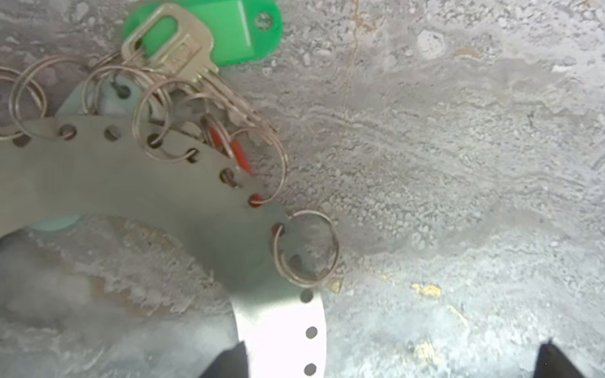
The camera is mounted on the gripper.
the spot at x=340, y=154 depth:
155 millimetres.
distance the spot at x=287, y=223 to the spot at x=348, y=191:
22 millimetres.
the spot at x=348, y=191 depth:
156 millimetres.
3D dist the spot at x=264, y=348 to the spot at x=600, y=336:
126 millimetres.
